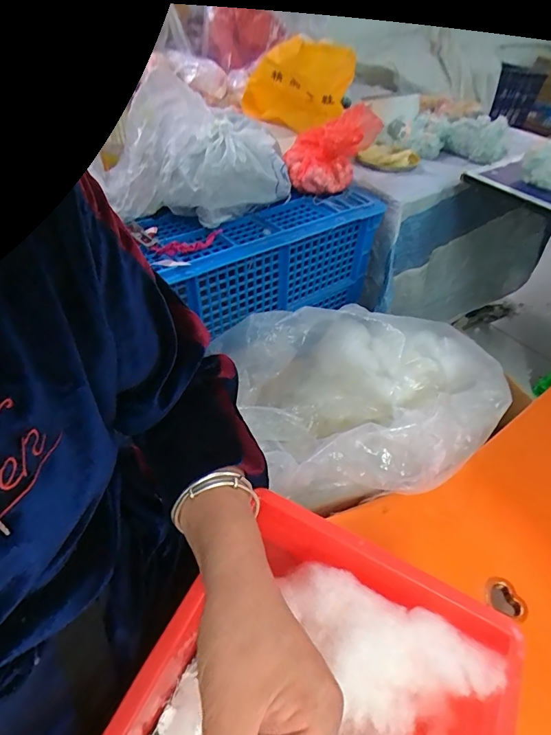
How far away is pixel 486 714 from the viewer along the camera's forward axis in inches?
11.98

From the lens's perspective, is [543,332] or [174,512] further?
[543,332]

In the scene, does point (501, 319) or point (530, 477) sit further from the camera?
point (501, 319)

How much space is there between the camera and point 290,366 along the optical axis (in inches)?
27.23

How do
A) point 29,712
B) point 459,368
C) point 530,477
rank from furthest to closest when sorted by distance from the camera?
point 459,368 → point 530,477 → point 29,712

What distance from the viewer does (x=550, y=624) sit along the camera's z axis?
0.468 meters

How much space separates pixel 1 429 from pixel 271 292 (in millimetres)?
513

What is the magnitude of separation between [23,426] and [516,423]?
53.4 centimetres

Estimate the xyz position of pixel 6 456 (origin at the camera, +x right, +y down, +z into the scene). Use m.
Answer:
(-0.147, 0.049, 0.222)

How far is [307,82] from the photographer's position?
0.744m

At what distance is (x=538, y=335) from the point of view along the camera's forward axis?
1268 mm

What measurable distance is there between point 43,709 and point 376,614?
24.5 centimetres

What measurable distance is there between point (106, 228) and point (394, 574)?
34.2 cm

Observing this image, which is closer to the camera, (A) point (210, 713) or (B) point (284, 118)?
(A) point (210, 713)

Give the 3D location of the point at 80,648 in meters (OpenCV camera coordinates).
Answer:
(-0.142, 0.204, 0.296)

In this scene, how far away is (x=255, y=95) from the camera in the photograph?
0.818 m

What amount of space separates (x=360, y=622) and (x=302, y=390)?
43.2 centimetres

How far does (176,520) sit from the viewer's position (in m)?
0.315

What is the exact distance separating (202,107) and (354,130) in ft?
0.843

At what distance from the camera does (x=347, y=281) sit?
2.673ft

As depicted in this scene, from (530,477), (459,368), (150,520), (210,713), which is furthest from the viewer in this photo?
(459,368)

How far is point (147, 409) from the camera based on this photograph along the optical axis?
33.5 centimetres

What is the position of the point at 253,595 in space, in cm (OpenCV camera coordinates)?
(-1.2, 12.8, 22.8)
